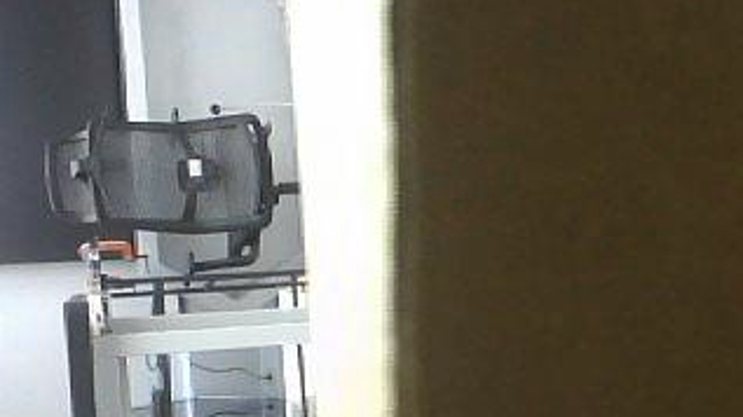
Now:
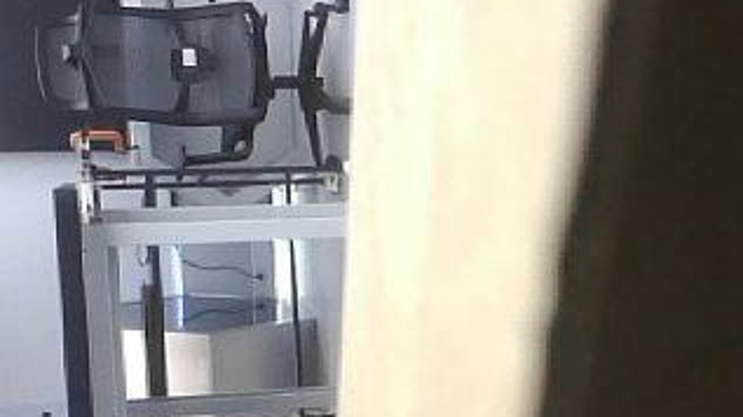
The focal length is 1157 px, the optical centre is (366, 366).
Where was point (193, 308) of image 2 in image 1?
[203, 410]
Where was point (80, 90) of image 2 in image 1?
[89, 203]
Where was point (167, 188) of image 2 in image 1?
[175, 294]
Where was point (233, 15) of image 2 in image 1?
[236, 126]
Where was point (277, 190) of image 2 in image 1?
[284, 293]
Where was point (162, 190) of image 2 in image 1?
[171, 297]
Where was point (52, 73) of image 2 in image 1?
[62, 188]
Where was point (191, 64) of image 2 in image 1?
[197, 174]
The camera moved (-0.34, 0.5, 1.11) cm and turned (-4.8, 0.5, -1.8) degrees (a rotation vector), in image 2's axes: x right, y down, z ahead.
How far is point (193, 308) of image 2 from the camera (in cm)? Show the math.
Same point in image 1: (203, 410)
Lens distortion: small
Without the rotation = (203, 410) rotated by (4.8, -0.5, 1.8) degrees = (193, 308)
Parallax in x = 193 - 193 = 0 px, too small to triangulate
Depth ≈ 412.9 cm
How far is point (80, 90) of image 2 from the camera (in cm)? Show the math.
Same point in image 1: (89, 203)
Lens distortion: small
Without the rotation = (89, 203) rotated by (4.8, -0.5, 1.8) degrees = (81, 93)
Parallax in y = 93 - 90 = 3 px, too small to triangulate
Depth ≈ 355.2 cm
